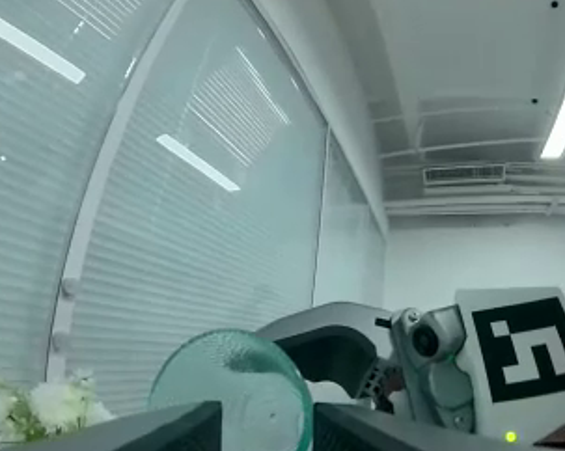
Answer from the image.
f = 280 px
Pixel 280,299 sits 110 cm from the camera.
Pixel 370,114 is at a depth of 306 cm.
The z-distance from the camera to pixel 476,265 is 316 cm.
The vector from pixel 215,28 to pixel 280,299 has a length of 102 cm.
